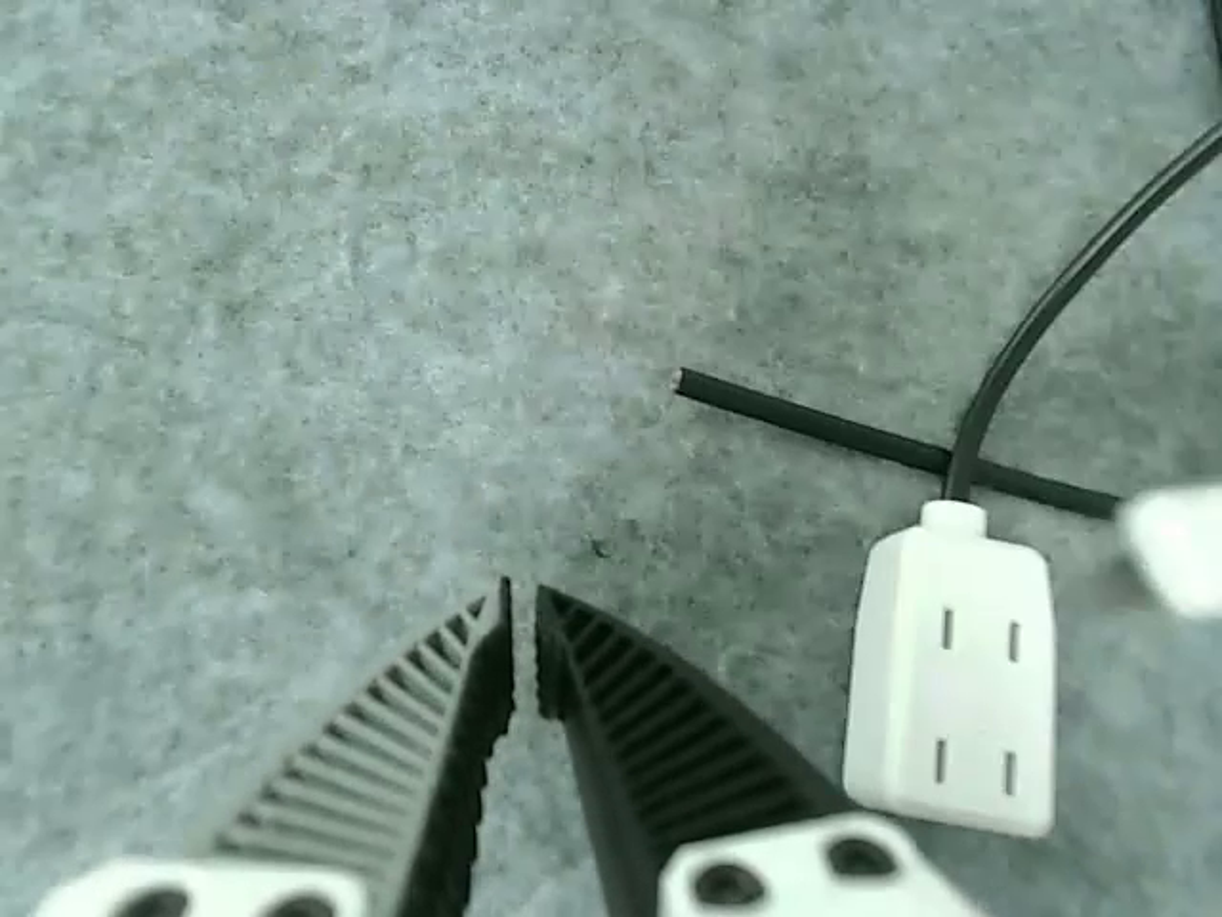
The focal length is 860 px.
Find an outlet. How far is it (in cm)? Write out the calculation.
Position in the image: (951, 692)
Opposite edges: (946, 821), (972, 507)
Size in pixels = √((972 − 946)² + (821 − 507)²) = 315 px
Real size ≈ 5.6 cm
Distance = focal length × real size / size in pixels = 860 × 5.6 / 315 = 15.3 cm
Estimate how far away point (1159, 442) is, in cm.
17.8
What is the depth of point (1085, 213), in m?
0.187
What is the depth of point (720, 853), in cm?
6.8
